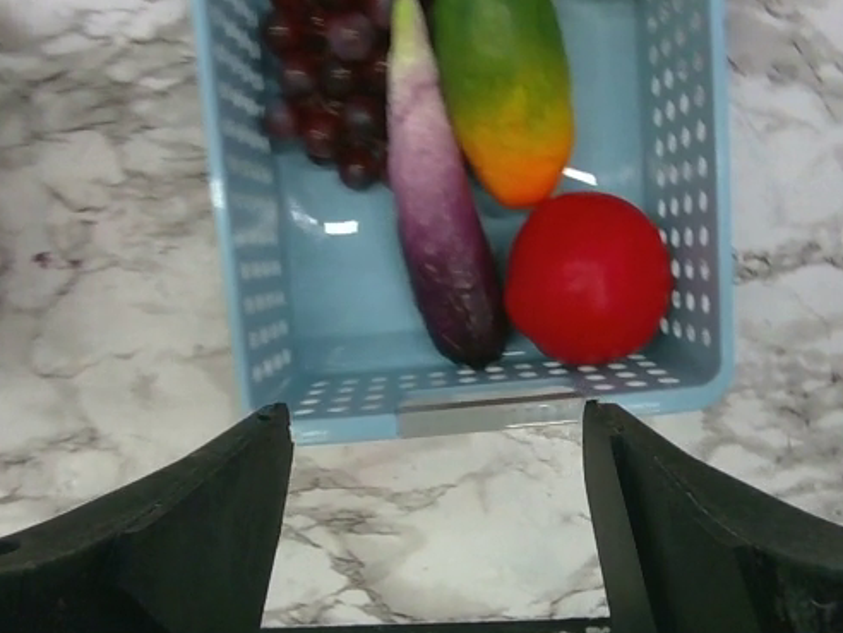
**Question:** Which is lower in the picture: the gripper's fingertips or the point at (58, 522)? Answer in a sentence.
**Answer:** The point at (58, 522) is lower in the picture.

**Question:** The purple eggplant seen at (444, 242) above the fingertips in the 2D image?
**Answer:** Yes.

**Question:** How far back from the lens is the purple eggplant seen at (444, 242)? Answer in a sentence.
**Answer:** Its depth is about 308 mm.

